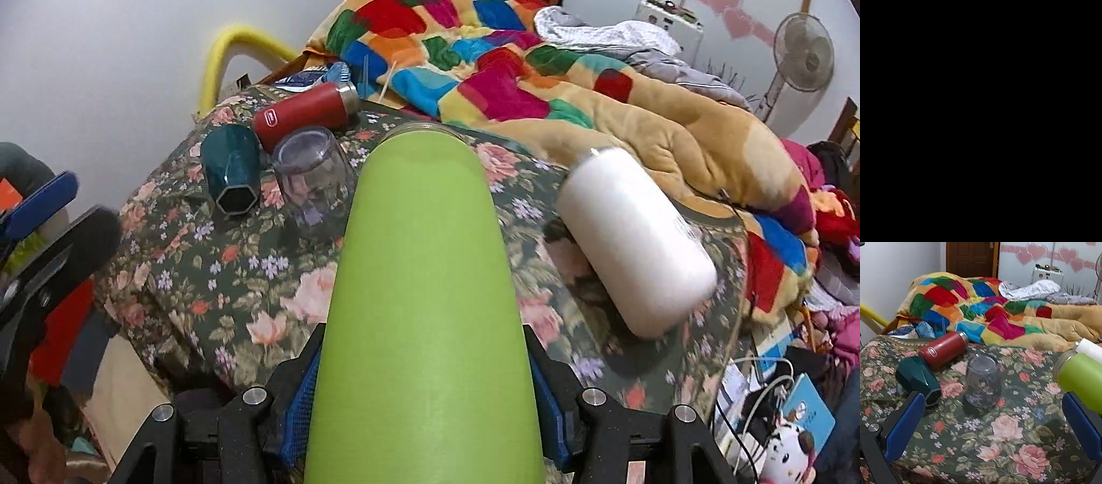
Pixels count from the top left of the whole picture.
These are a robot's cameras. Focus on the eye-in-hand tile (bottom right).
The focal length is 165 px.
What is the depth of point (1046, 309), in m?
0.809
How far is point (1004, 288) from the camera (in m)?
1.065
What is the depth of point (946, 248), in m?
2.369
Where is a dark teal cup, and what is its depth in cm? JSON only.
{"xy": [918, 380], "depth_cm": 26.8}
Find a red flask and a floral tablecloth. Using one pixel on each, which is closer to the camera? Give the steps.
Red flask: pixel (943, 352), depth ≈ 35.5 cm
Floral tablecloth: pixel (1006, 441), depth ≈ 24.2 cm
Depths: 24.2 < 35.5
Closer to the camera: floral tablecloth
